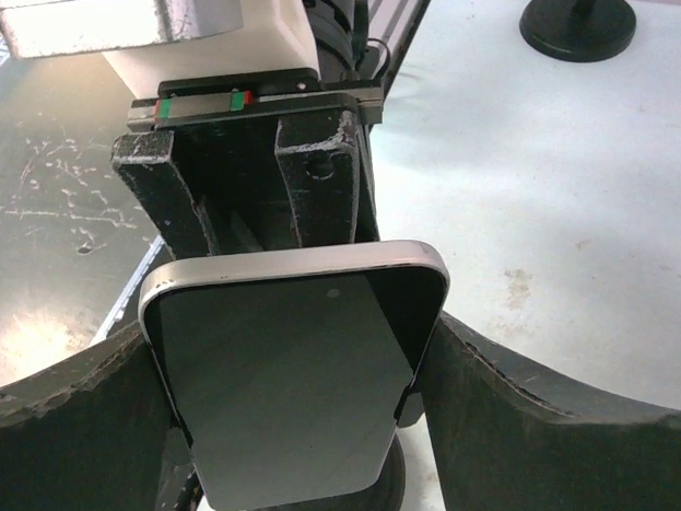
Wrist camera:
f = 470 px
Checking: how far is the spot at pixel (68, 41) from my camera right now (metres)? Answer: 0.087 m
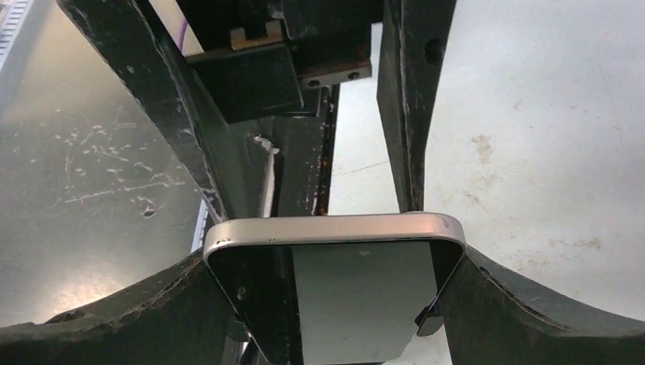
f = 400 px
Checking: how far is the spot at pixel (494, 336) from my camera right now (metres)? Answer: 0.088 m
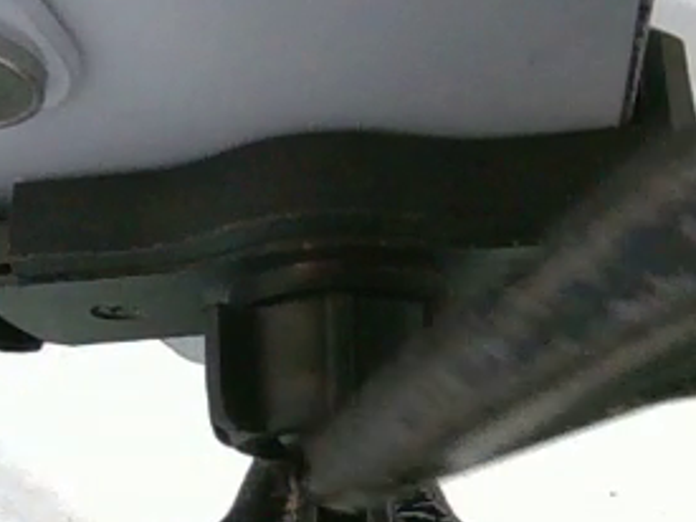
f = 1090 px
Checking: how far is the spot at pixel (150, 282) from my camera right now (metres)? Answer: 0.109 m
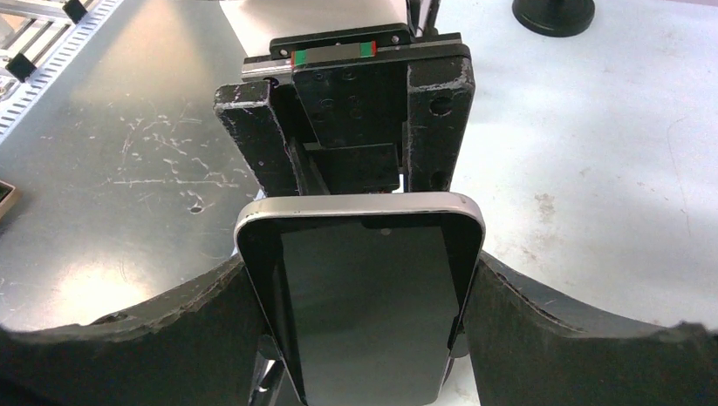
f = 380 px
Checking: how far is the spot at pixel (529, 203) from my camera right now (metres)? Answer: 0.403 m
